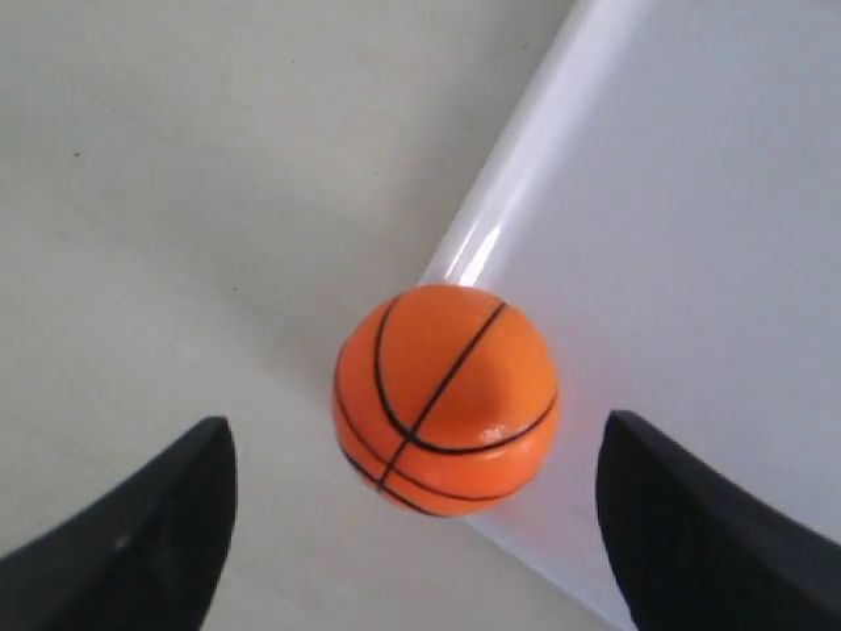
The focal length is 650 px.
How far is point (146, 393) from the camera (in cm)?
24.0
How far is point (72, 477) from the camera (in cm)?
24.4
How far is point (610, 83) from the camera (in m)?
0.203
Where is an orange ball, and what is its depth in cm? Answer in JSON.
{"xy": [444, 397], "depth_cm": 14.2}
